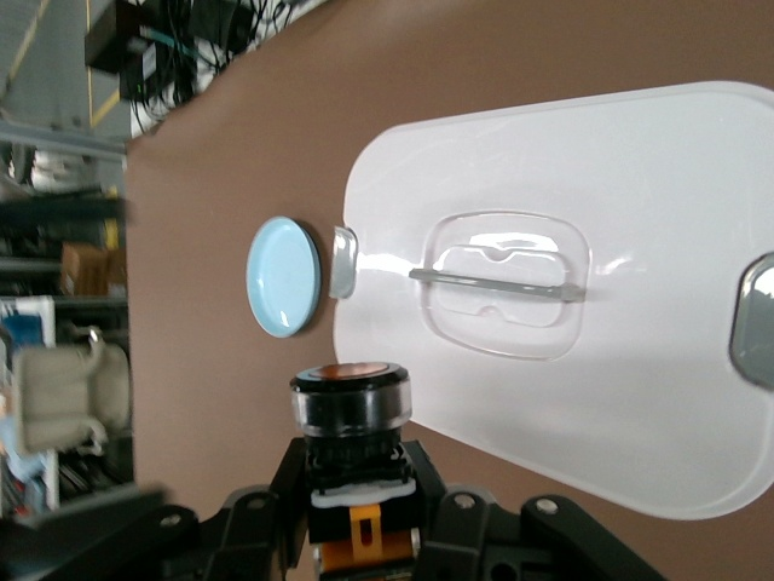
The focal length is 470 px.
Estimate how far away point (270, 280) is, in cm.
72.1
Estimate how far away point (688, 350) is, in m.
0.241
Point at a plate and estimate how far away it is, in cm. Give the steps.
Position in the image: (283, 259)
Edge pixels: (283, 217), (283, 337)
Size in the image = 337 - 217 = 120 px
True size ≈ 17.7 cm
Depth = focal length × true size / size in the image = 470 × 17.7 / 120 = 69.3 cm
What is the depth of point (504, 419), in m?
0.313
